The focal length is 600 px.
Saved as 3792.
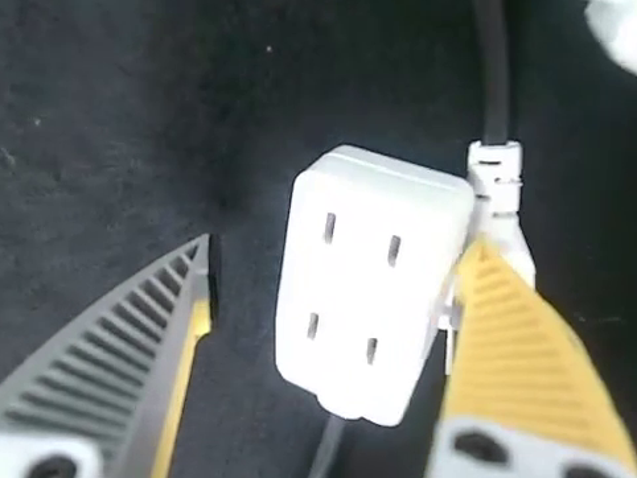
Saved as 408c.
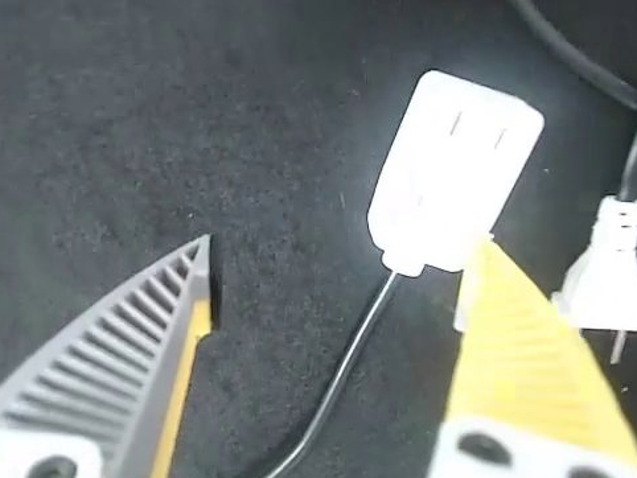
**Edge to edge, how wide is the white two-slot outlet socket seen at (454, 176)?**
0.034 metres.

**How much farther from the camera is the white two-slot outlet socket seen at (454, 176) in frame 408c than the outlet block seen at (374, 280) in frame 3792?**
0.047 metres.

